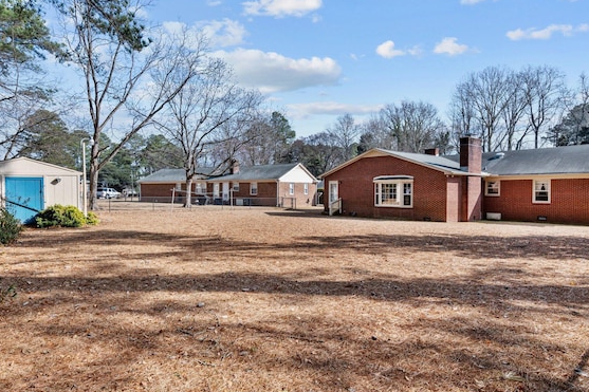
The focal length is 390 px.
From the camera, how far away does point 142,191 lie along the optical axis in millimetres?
51075

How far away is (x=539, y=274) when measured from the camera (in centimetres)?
757

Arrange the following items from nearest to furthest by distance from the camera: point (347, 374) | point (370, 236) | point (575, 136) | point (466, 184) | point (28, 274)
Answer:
point (347, 374) → point (28, 274) → point (370, 236) → point (466, 184) → point (575, 136)

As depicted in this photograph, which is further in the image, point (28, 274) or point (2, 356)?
point (28, 274)

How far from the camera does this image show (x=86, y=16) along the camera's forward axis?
725 centimetres

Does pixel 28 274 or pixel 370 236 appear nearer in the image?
pixel 28 274

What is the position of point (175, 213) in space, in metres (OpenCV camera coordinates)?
(-7.63, 1.15, 24.96)

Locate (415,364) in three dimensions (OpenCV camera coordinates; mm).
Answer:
(1139, 1588, 3713)

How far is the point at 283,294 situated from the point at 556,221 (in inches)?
766

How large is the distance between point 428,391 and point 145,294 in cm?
432

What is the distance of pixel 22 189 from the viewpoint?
640 inches

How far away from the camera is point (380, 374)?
138 inches

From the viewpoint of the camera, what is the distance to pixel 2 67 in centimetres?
1023

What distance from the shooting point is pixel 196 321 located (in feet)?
15.7

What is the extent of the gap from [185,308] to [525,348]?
4047 mm

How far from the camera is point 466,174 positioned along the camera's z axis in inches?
823

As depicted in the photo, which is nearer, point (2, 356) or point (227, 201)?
point (2, 356)

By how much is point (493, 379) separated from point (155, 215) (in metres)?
22.7

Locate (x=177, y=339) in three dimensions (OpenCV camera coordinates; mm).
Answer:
(-1264, 1549, 4221)

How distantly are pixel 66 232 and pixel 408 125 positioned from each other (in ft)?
153

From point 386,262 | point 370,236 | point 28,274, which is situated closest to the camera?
point 28,274

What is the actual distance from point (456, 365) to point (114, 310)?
13.7 ft

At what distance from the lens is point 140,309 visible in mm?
5233
